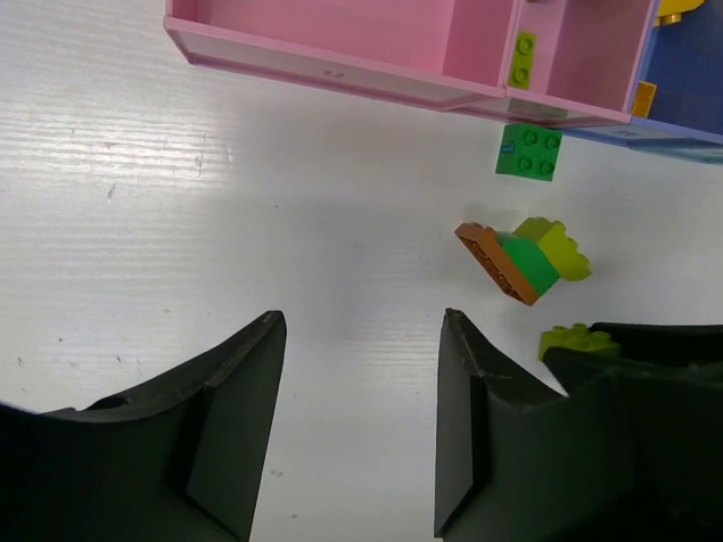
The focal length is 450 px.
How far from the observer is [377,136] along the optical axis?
0.898ft

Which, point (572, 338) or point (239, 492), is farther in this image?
point (572, 338)

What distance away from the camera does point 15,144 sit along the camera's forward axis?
22.9 centimetres

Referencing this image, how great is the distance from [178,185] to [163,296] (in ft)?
0.219

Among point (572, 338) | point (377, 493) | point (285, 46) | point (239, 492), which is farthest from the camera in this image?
point (377, 493)

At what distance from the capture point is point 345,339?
30.1cm

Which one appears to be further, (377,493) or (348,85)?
(377,493)

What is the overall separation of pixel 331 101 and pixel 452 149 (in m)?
0.083

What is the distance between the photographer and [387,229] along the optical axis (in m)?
0.290

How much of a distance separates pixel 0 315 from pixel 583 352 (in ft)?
1.061

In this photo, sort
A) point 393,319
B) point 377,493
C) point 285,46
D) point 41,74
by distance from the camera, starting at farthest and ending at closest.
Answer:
1. point 377,493
2. point 393,319
3. point 41,74
4. point 285,46

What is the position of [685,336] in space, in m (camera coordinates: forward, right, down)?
(0.224, 0.165, 0.033)

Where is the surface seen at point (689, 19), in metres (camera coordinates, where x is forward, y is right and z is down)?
(0.276, 0.203, -0.156)

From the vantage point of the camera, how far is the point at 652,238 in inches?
13.52

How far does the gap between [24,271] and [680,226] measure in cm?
44.9

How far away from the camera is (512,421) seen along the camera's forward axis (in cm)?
6.1

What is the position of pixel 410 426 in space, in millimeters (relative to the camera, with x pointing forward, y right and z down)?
(330, 36, 115)

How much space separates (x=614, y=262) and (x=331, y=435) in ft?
0.815

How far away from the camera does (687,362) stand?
8.91 inches

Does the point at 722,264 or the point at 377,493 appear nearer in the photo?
the point at 377,493

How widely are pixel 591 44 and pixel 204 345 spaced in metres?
0.291

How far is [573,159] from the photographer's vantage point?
31.0cm

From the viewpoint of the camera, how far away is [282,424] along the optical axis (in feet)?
0.998
